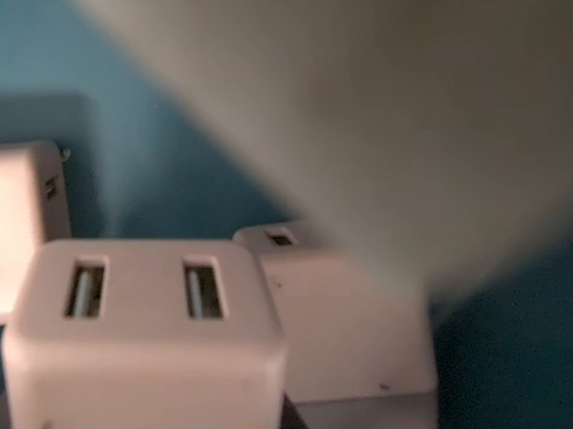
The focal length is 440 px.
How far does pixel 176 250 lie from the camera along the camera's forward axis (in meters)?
0.082

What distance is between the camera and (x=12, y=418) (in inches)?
2.42

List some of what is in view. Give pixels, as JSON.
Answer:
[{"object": "pinkish-beige plug", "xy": [146, 362]}]

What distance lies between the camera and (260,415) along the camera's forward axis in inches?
2.81

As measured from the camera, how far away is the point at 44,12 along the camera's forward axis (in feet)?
0.384

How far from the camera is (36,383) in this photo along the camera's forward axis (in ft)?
0.196

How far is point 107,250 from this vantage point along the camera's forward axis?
76 millimetres

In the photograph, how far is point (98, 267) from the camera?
0.247 ft

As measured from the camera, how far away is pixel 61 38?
120 millimetres
